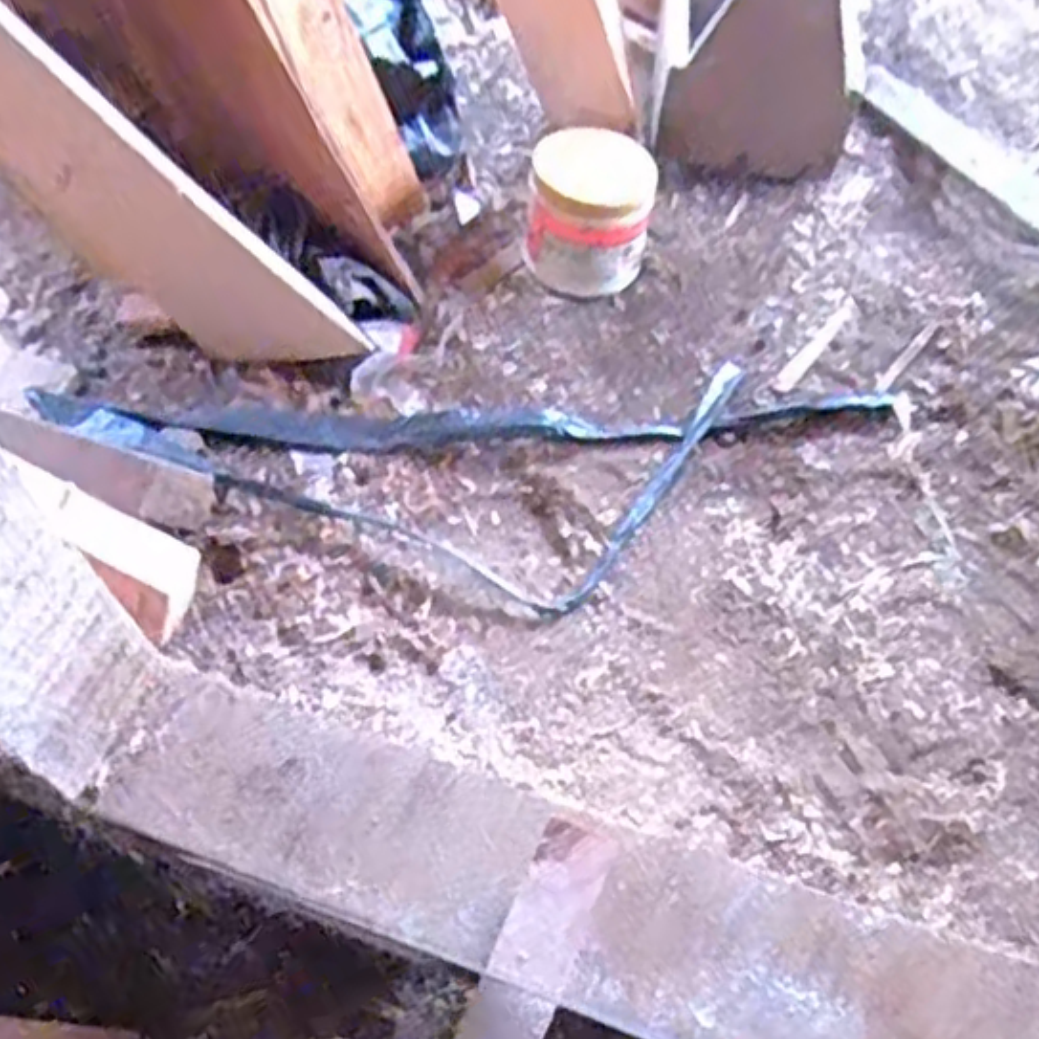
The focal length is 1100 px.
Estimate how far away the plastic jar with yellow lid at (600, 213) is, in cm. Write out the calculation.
Edge pixels: (589, 127), (589, 299)
Real size ≈ 14.1 cm
Size in pixels = 299 - 127 = 172 px
Distance = focal length * real size / size in pixels = 1100 * 14.1 / 172 = 90.2 cm
